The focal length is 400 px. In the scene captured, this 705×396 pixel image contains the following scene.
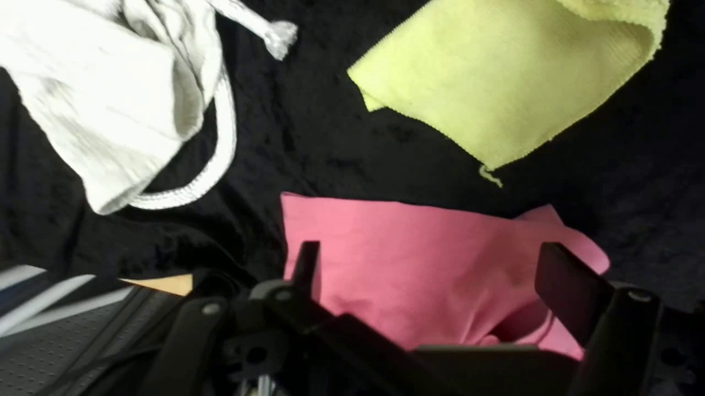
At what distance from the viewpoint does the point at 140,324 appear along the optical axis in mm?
1154

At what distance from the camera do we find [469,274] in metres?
0.289

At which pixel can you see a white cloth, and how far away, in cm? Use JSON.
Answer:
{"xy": [99, 87], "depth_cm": 26.8}

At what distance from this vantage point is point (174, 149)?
1.006ft

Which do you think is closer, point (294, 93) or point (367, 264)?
point (294, 93)

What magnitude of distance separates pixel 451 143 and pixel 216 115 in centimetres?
17.2

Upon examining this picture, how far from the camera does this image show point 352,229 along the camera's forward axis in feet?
1.024

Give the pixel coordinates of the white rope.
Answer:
(223, 137)

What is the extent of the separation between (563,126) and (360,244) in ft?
0.529

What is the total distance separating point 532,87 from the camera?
0.737ft

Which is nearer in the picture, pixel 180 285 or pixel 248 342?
pixel 248 342

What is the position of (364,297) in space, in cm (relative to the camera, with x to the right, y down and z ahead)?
(0.8, 7.8, 32.3)

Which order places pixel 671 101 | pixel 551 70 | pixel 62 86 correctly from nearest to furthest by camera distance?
pixel 551 70, pixel 671 101, pixel 62 86

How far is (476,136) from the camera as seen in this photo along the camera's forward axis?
26.0cm

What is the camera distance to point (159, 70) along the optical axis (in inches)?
9.77

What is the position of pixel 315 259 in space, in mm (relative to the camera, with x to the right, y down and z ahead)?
(-14, 21, 142)

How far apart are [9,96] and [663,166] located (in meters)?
0.495

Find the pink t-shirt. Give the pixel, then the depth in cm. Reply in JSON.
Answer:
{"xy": [396, 252], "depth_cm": 31.0}

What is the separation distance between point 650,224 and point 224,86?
306 mm

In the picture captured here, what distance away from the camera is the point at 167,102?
0.257 meters
